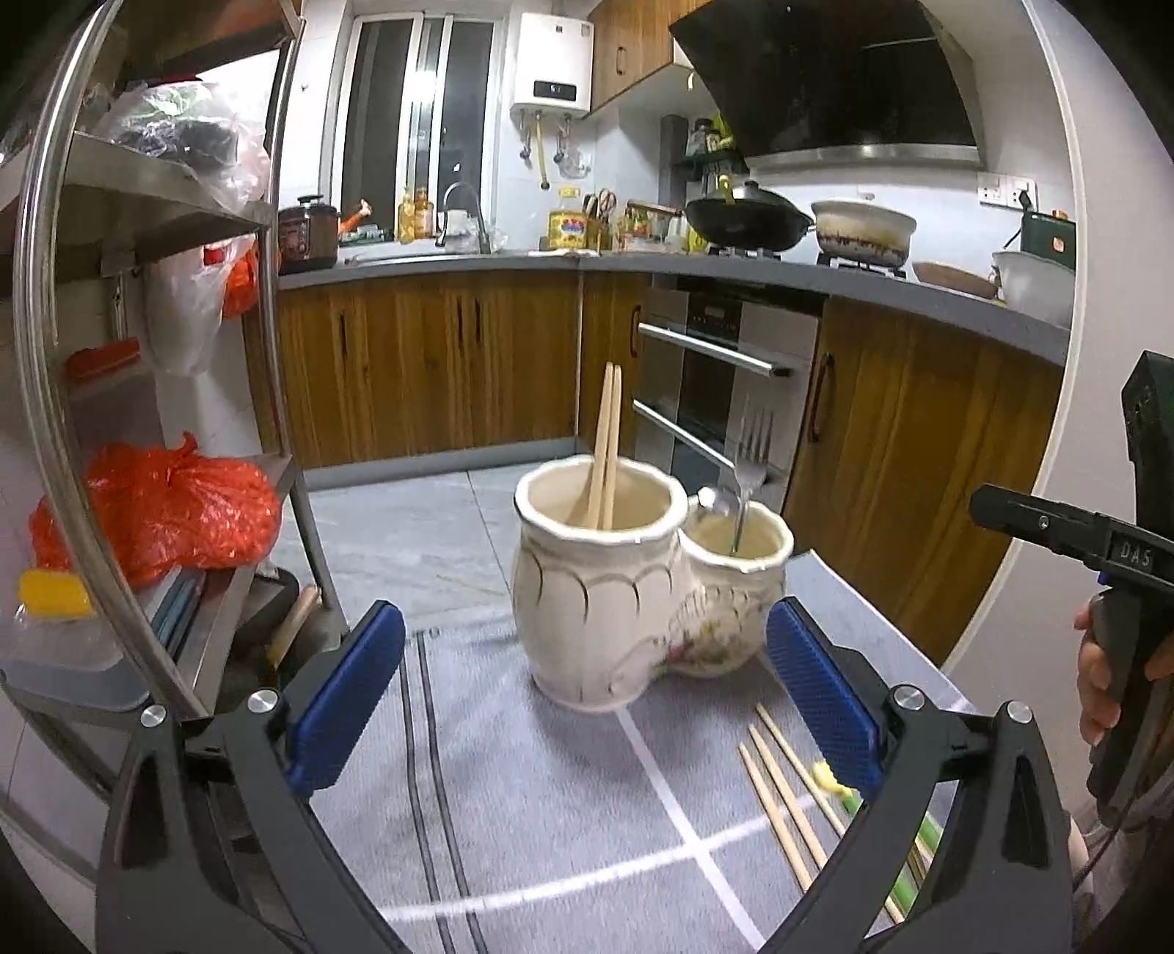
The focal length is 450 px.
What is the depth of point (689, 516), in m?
0.281
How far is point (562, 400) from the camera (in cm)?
168.6
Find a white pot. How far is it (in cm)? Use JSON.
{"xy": [596, 597], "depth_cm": 19.8}
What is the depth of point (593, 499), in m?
0.249
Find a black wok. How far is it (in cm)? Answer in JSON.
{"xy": [748, 216], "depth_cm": 95.1}
